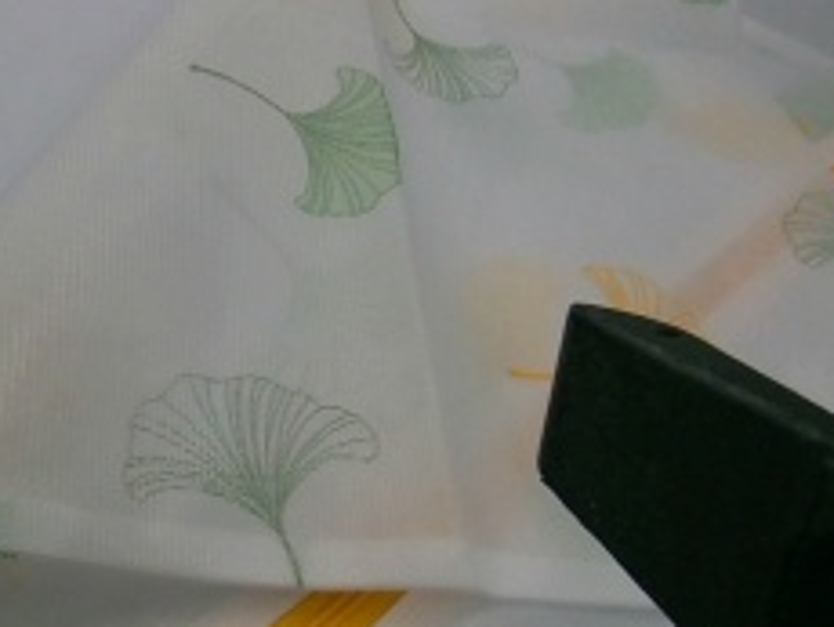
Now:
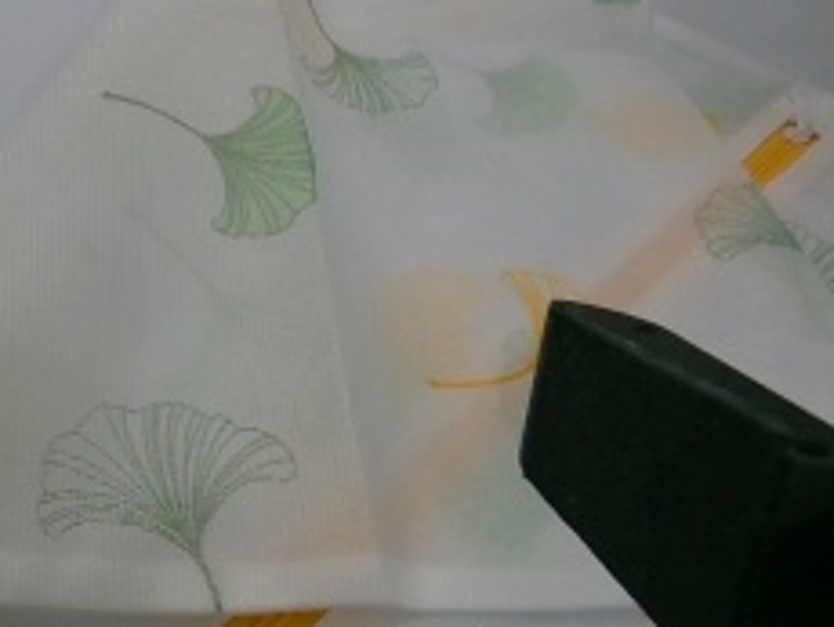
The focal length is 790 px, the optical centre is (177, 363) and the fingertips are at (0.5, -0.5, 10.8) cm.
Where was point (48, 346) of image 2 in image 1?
[134, 313]
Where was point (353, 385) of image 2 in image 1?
[435, 370]
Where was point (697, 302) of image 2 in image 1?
[782, 308]
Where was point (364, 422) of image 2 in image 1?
[446, 406]
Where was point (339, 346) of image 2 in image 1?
[421, 330]
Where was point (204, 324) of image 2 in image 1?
[288, 300]
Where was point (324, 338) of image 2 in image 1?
[407, 321]
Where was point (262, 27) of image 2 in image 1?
[346, 8]
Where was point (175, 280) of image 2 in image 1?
[259, 256]
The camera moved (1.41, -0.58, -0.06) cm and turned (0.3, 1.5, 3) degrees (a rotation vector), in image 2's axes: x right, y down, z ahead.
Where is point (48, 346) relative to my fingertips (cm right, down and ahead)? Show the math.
Match in image 1: (134, 313)
Lens distortion: small
Without the rotation = (134, 313) rotated by (-0.3, -1.5, -3) degrees = (111, 320)
Disparity in x = 111 - 48 = 63 px
Pixels from centre = 111 - 177 = -66 px
Depth = (focal length * move right - pixels from centre * move ahead) / disparity = (790 * 1.41 - (-66) * (-0.06)) / 63 = (1113.9 - 3.96) / 63 = 1109.94 / 63 = 17.6 cm
Right of the camera = (x - centre x) * depth / focal length = (48 - 177) * 17.6 / 790 = -2.9 cm
Down from the camera = (y - centre y) * depth / focal length = (346 - 363) * 17.6 / 790 = -0.4 cm
Offset = (right, down, depth) - fingertips = (-2.9, -0.4, 17.6) - (0.5, -0.5, 10.8) = (-3.4, 0.1, 6.8) cm
Would closing now pinch that exact spot? no
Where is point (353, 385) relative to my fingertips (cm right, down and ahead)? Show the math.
Match in image 1: (435, 370)
Lens distortion: small
Without the rotation = (435, 370) rotated by (-0.3, -1.5, -3) degrees = (412, 361)
Disparity in x = 412 - 353 = 59 px
Pixels from centre = 412 - 177 = 235 px
Depth = (focal length * move right - pixels from centre * move ahead) / disparity = (790 * 1.41 - 235 * (-0.06)) / 59 = (1113.9 - (-14.1)) / 59 = 1128 / 59 = 19.1 cm
Right of the camera = (x - centre x) * depth / focal length = (353 - 177) * 19.1 / 790 = 4.3 cm
Down from the camera = (y - centre y) * depth / focal length = (385 - 363) * 19.1 / 790 = 0.5 cm
Offset = (right, down, depth) - fingertips = (4.3, 0.5, 19.1) - (0.5, -0.5, 10.8) = (3.8, 1.0, 8.3) cm
Would closing now pinch that exact spot? no
